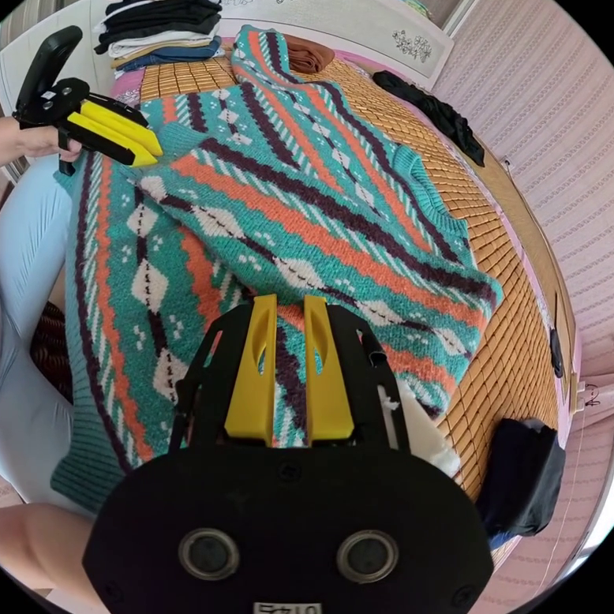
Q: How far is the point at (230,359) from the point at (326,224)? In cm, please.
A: 20.3
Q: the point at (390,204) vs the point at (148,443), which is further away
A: point at (390,204)
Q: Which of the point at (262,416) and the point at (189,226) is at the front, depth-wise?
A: point at (262,416)
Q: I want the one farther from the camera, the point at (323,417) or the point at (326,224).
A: point at (326,224)
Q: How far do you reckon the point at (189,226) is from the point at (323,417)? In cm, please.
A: 19.9
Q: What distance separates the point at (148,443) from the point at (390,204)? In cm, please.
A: 43.3
